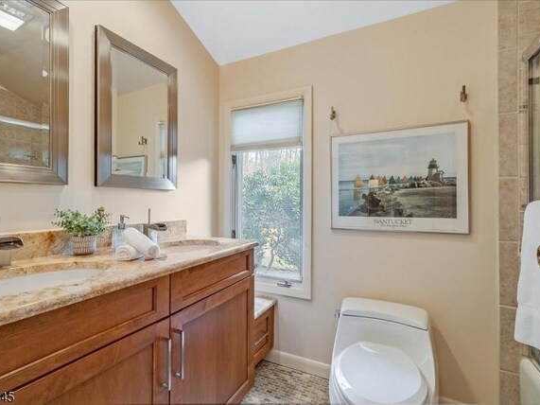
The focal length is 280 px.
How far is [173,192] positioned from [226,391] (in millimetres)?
1177

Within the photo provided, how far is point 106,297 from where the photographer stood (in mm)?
809

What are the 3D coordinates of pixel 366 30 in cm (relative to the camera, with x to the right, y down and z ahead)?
(62, -110, 177)

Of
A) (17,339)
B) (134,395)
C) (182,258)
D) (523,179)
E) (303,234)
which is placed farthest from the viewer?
(303,234)

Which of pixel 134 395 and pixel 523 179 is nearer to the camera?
pixel 134 395

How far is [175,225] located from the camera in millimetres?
1791

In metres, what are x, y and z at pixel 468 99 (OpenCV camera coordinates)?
(1.09, -0.56, 1.52)

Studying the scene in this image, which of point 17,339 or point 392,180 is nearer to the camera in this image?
point 17,339

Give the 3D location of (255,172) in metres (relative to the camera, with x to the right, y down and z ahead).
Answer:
(-0.11, -0.24, 2.17)

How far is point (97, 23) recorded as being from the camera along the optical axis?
1.36 metres

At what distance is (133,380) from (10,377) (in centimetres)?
37

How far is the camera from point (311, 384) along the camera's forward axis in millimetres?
1791

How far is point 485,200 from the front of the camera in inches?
58.9

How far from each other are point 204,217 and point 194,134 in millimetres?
610

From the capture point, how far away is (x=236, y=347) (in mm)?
1453

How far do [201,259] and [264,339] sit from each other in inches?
42.4

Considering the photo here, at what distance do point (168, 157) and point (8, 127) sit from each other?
776mm

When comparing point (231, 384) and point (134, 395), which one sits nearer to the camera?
point (134, 395)

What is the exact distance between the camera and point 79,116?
1.28 meters

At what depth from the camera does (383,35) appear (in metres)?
1.73

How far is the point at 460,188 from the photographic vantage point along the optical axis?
152 cm

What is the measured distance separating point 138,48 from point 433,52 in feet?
5.54

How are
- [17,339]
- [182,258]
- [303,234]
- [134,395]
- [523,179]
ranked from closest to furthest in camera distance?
[17,339], [134,395], [182,258], [523,179], [303,234]
